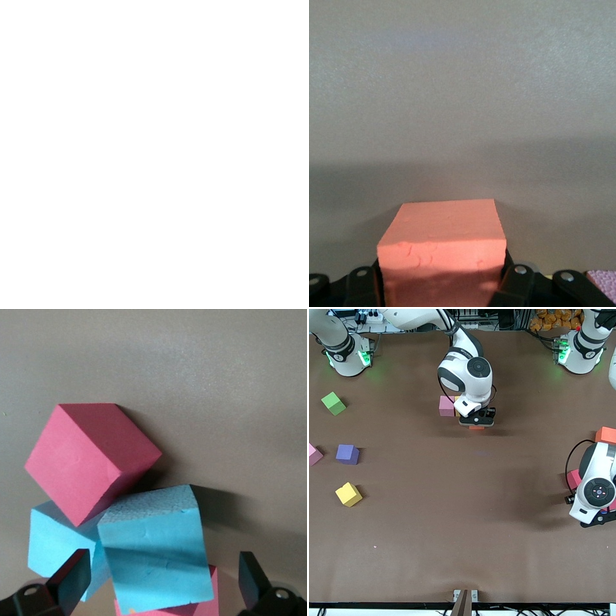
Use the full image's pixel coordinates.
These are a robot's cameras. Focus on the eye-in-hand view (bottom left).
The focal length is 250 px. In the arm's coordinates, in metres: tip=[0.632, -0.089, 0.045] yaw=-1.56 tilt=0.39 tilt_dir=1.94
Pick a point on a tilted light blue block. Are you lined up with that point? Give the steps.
Tilted light blue block: pixel (156, 548)
Going straight down, the gripper lands at: (165, 564)
Error right in the image ≈ 0.001 m
Error up in the image ≈ 0.019 m
Image right, in the arm's axes = (cos(yaw), sin(yaw)) = (cos(-1.56), sin(-1.56)) = (0.011, -1.000)
Image up, in the arm's axes = (-sin(yaw), cos(yaw)) = (1.000, 0.011)
Move = error right × image right + error up × image up = 0.001 × (0.011, -1.000) + 0.019 × (1.000, 0.011) = (0.019, -0.001) m
Goal = tip + move = (0.632, -0.089) + (0.019, -0.001) = (0.651, -0.090) m
Length of the move = √(0.019² + (-0.001)²) = 0.019 m
Lined up (within 0.02 m)? 0.019 < 0.02, so yes
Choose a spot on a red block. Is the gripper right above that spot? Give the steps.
Red block: pixel (199, 612)
Going straight down, the gripper lands at: (165, 564)
Error right in the image ≈ 0.022 m
Error up in the image ≈ -0.035 m
Image right, in the arm's axes = (cos(yaw), sin(yaw)) = (cos(-1.56), sin(-1.56)) = (0.011, -1.000)
Image up, in the arm's axes = (-sin(yaw), cos(yaw)) = (1.000, 0.011)
Move = error right × image right + error up × image up = 0.022 × (0.011, -1.000) + (-0.035) × (1.000, 0.011) = (-0.035, -0.022) m
Goal = tip + move = (0.632, -0.089) + (-0.035, -0.022) = (0.597, -0.111) m
Length of the move = √((-0.035)² + (-0.022)²) = 0.041 m
Lined up (within 0.02 m)? 0.041 ≥ 0.02, so no
